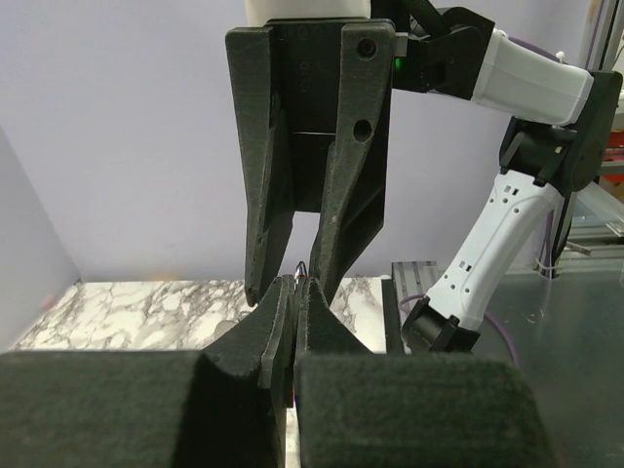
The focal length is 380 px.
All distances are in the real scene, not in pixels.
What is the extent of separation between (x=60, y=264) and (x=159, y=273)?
21.9 cm

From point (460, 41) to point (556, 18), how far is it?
0.435 metres

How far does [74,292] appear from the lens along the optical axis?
2.827ft

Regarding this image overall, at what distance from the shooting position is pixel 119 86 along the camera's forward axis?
26.47 inches

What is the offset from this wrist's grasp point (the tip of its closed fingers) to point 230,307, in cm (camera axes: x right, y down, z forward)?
(-16.2, 11.9, 61.4)

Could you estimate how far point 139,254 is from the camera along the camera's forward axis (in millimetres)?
874

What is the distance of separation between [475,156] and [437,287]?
1.050ft

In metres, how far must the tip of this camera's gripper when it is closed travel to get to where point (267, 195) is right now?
0.046

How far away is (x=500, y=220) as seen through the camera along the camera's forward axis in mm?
447

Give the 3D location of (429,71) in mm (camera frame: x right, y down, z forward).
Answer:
(79, -115, 261)

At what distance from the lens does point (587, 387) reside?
53.6 centimetres

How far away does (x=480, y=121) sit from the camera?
65.6cm

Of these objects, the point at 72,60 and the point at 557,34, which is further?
the point at 72,60

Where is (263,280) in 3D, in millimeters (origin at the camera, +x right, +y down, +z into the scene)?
(-23, 19, 171)

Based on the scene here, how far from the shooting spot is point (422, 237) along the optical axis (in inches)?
31.03

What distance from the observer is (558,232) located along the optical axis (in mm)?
702

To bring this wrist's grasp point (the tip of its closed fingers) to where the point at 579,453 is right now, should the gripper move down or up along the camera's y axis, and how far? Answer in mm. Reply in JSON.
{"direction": "down", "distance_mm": 245}

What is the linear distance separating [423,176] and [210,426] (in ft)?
2.361

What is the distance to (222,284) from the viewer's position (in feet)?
2.737

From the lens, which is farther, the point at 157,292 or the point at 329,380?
the point at 157,292

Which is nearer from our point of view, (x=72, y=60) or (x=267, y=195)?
(x=267, y=195)

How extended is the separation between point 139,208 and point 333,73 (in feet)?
2.422

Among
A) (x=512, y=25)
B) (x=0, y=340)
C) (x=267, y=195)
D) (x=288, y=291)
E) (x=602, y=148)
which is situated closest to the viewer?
(x=288, y=291)

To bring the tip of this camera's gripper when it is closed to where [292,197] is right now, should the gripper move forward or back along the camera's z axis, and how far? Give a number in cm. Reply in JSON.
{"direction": "forward", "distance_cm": 6.6}

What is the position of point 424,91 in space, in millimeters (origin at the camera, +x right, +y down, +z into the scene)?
(77, -104, 268)

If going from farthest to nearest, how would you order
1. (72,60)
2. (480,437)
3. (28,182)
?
(28,182)
(72,60)
(480,437)

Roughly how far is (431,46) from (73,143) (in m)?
0.737
